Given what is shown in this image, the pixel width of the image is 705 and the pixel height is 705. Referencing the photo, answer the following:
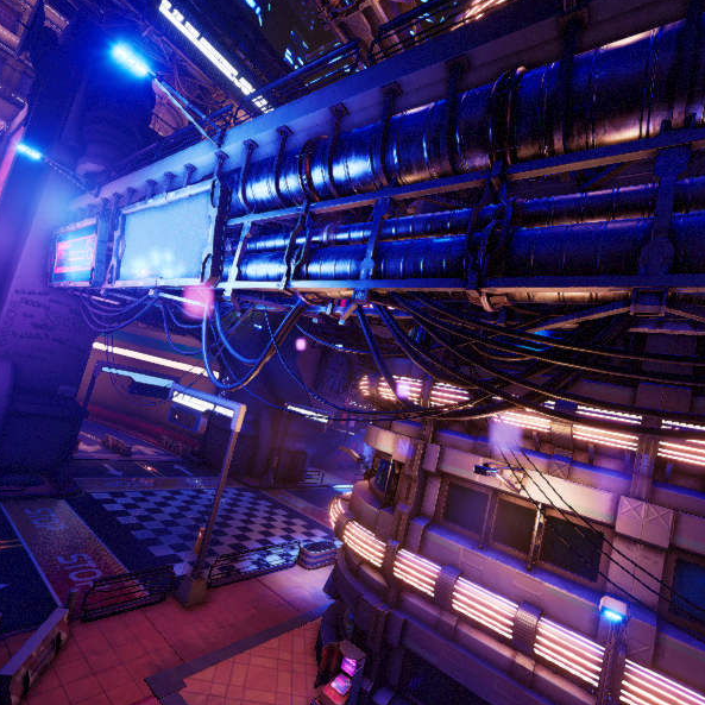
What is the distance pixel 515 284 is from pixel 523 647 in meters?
7.67

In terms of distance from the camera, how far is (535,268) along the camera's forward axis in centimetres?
669

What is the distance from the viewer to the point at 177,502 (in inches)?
915

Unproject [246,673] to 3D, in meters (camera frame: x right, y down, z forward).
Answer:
(-3.07, 9.29, 10.64)

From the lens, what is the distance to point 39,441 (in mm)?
21799

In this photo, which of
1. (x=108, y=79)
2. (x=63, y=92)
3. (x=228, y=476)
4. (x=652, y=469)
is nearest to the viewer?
(x=652, y=469)

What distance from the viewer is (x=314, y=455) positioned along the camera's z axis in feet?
158

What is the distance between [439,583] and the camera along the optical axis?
30.3 ft

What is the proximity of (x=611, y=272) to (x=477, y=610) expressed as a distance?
25.6ft

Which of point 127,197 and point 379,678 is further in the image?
point 127,197

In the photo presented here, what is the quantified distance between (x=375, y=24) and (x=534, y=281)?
54.6 feet

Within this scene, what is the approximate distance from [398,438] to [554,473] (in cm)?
407

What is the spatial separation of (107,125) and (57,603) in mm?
23221

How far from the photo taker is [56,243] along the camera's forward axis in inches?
809

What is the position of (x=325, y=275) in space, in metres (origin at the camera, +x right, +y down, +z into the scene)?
(-0.71, -1.94, 9.69)

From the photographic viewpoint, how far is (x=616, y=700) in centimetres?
702

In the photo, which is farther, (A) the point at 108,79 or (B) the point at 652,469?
(A) the point at 108,79

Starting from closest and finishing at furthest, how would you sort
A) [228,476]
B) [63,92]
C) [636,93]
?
1. [636,93]
2. [63,92]
3. [228,476]

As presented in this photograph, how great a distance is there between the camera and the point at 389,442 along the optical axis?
11.7m

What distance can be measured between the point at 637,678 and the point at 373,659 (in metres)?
6.06

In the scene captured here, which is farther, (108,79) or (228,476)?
(228,476)

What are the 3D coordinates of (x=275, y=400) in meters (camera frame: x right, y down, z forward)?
(-7.49, 4.63, 36.38)

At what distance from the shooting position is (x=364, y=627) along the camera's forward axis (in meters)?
10.3
